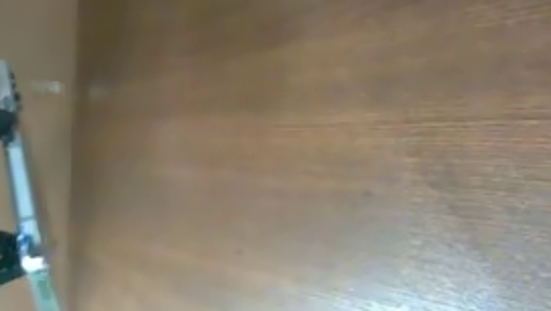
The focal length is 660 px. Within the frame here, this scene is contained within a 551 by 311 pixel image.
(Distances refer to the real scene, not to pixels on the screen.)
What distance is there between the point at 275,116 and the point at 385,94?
111 mm

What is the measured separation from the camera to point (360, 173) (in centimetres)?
38.7

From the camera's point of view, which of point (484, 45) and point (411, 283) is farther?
point (411, 283)

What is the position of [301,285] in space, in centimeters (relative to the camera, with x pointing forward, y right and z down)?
(43.4, 1.6, 8.4)

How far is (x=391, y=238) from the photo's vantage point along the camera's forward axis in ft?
1.196

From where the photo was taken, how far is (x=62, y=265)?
3.038ft

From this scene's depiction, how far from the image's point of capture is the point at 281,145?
0.459 meters

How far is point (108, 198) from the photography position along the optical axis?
2.549 ft

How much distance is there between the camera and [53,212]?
91.3 cm

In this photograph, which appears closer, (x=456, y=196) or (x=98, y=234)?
(x=456, y=196)

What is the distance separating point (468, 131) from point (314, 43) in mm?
139

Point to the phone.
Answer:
[29,244]

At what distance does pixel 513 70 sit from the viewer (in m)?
0.301

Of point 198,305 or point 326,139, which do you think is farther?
point 198,305

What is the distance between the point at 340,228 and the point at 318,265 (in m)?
0.032

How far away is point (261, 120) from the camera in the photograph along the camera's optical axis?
0.481m

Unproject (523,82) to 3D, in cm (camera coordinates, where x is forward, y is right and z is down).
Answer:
(29.7, 10.6, -3.2)

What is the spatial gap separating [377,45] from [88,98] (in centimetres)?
57.0
